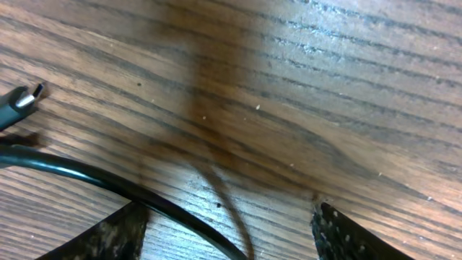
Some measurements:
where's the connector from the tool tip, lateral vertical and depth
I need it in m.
left 0.069 / up 0.047 / forward 0.001

